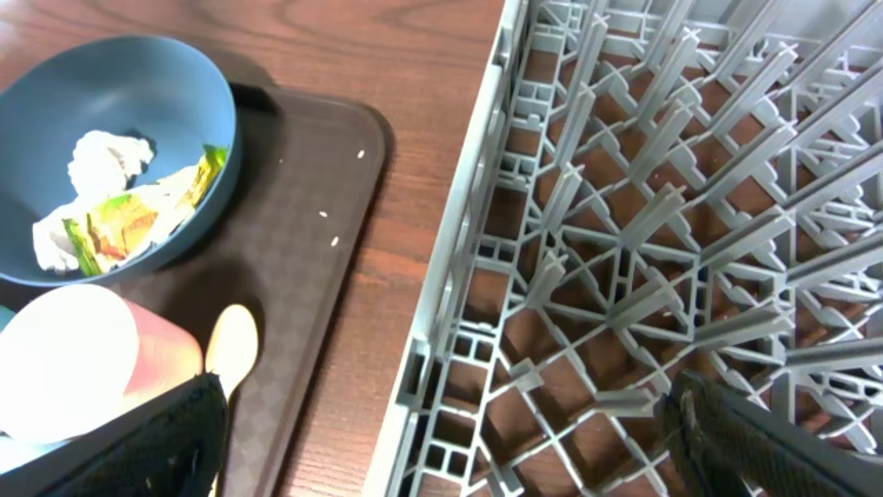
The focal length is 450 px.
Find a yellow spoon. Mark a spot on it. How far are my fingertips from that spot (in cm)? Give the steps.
Where the fingertips would meet: pixel (436, 411), depth ≈ 9.5 cm
Yellow spoon: pixel (226, 344), depth ≈ 29.6 cm
Forward = object depth - fingertip depth = 29.6 - 9.5 = 20.1 cm
Right of the fingertips ≈ -13.9 cm
Down from the fingertips ≈ 3.0 cm
Distance = √(forward² + right² + down²) = √(20.1² + (-13.9)² + 3.0²) = 24.6 cm
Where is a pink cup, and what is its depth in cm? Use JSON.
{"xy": [69, 362], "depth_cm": 22.2}
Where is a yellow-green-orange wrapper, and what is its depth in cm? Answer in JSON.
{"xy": [131, 216], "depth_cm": 31.6}
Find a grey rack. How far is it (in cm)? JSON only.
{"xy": [662, 207], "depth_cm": 23.5}
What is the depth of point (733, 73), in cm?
34.3
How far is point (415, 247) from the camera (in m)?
0.33
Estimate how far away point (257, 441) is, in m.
0.28
